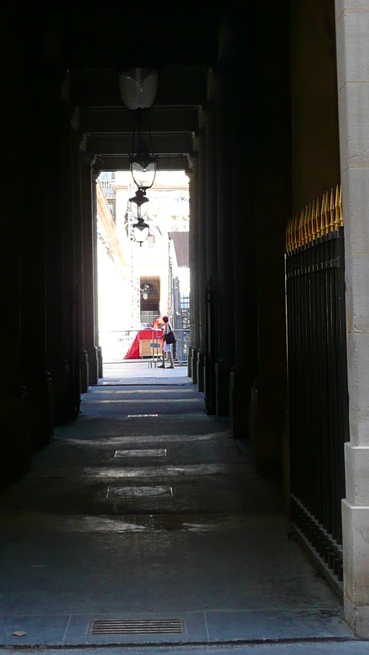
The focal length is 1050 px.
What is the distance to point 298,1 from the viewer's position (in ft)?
33.3

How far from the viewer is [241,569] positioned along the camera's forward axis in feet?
25.6

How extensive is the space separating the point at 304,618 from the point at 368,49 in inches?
135

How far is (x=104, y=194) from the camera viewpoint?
7033 centimetres

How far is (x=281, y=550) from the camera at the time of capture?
27.6 feet

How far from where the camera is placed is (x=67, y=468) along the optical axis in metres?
12.9

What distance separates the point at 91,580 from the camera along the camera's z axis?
24.6 ft

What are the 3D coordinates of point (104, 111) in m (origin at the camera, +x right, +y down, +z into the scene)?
(-1.90, -5.17, 24.77)

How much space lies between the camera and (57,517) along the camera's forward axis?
9.77m

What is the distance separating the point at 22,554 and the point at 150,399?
597 inches

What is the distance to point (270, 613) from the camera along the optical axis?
6720mm

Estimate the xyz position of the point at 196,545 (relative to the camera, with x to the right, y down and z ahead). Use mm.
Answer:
(83, 1673, 8565)

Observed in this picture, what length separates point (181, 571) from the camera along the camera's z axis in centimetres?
772

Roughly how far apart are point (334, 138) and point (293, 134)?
35.3 inches

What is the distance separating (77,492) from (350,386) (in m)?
5.23

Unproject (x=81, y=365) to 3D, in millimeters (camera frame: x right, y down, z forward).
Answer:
(-2404, 859, 24841)
